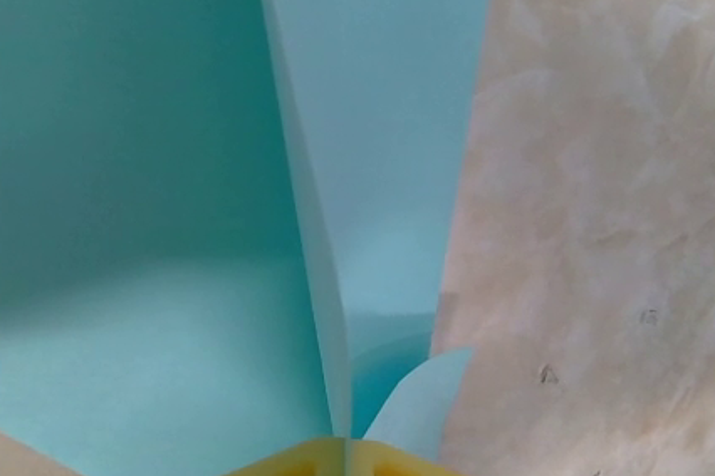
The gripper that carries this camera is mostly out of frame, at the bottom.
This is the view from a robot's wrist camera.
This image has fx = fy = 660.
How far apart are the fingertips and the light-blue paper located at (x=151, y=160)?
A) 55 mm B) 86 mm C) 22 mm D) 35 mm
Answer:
A
